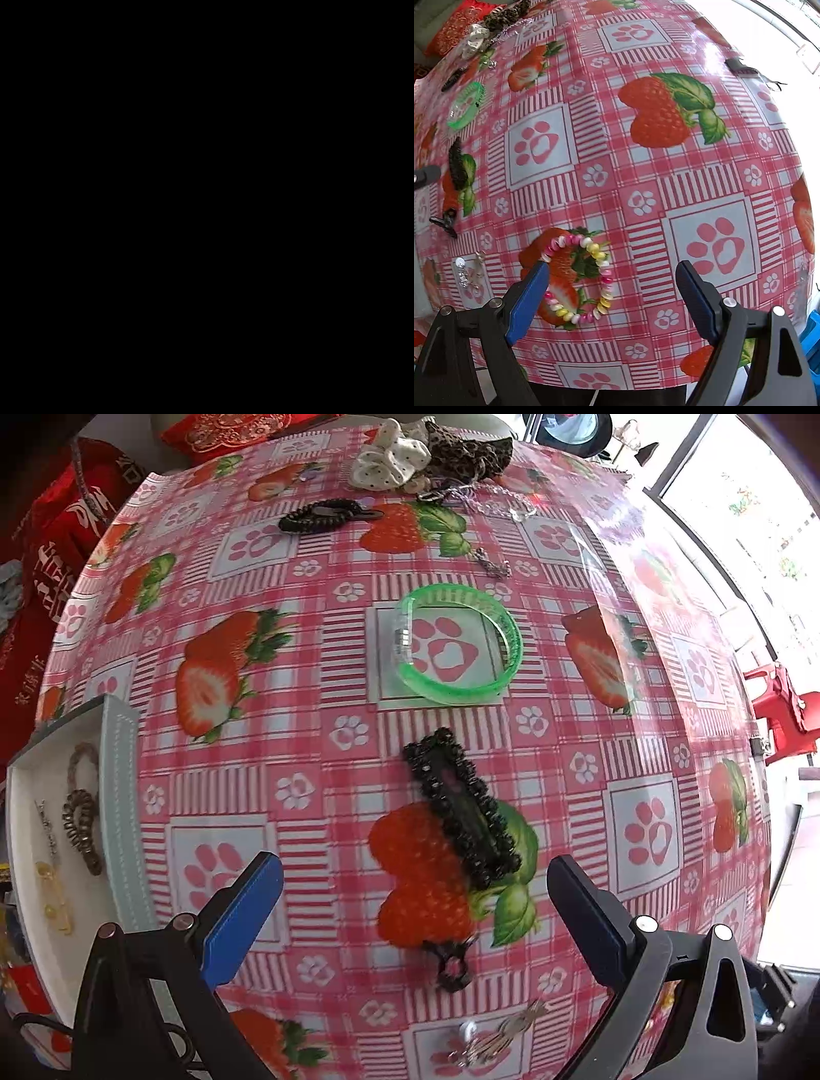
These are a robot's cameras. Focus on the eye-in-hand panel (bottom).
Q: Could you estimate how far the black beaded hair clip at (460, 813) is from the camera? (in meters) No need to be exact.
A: 0.14 meters
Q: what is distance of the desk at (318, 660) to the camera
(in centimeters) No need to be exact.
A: 16 centimeters
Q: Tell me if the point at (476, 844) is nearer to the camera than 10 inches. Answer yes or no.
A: yes
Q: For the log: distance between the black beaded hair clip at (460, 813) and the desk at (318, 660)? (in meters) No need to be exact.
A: 0.11 meters
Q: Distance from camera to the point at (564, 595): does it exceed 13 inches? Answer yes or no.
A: no
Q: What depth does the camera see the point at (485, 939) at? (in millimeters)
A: 141 millimeters
